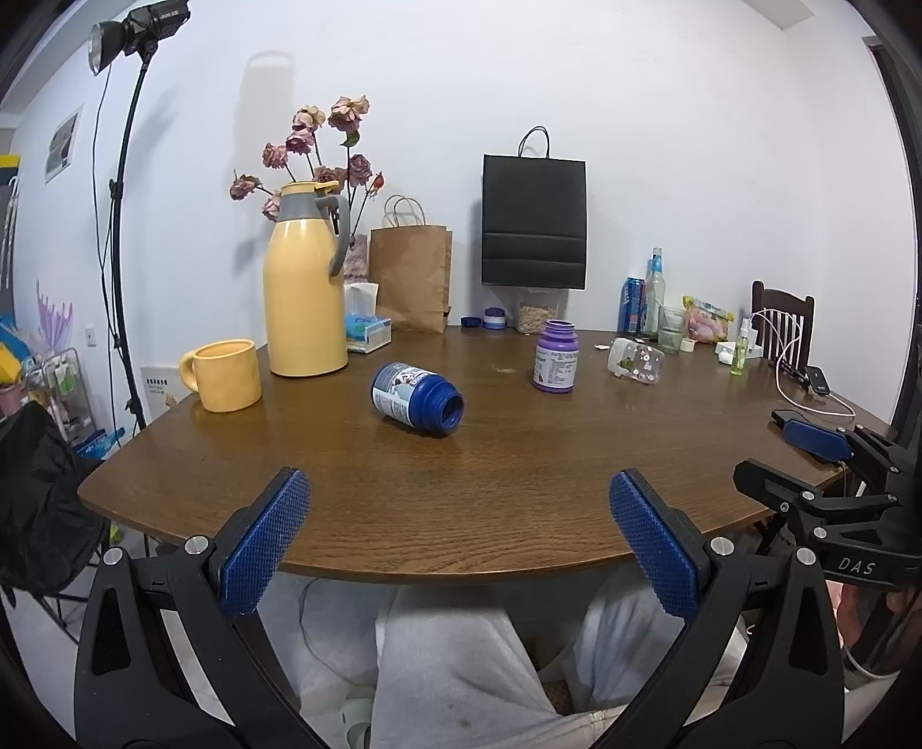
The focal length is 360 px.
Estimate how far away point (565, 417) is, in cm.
42.8
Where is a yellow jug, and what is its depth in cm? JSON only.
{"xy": [302, 269], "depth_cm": 47.4}
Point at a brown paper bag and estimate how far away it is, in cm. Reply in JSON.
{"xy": [408, 258], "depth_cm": 83.9}
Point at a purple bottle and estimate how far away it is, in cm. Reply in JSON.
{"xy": [558, 344], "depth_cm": 48.2}
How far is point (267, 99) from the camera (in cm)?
71.1
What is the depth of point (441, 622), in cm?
27.5
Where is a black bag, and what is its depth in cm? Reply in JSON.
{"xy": [533, 243], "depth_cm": 78.0}
